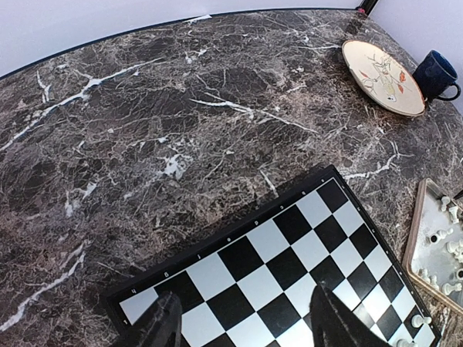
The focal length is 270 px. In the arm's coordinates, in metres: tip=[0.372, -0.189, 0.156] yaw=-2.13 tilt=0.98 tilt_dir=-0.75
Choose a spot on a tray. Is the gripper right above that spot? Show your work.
Tray: pixel (422, 254)
Going straight down, the gripper lands at: (206, 304)
Offset right in the picture ≈ 0.292 m
Offset up in the picture ≈ 0.037 m
Picture right, in the arm's axes = (cos(yaw), sin(yaw)) = (cos(-2.13), sin(-2.13)) = (-0.531, -0.848)
Picture up, in the arm's axes = (-sin(yaw), cos(yaw)) = (0.848, -0.531)
Move = offset right × picture right + offset up × picture up = 0.292 × (-0.531, -0.848) + 0.037 × (0.848, -0.531) = (-0.124, -0.267) m
Goal = tip + move = (0.372, -0.189) + (-0.124, -0.267) = (0.248, -0.456) m
Distance to move = √((-0.124)² + (-0.267)²) = 0.294 m
Lined up (within 0.02 m)? 0.294 ≥ 0.02, so no
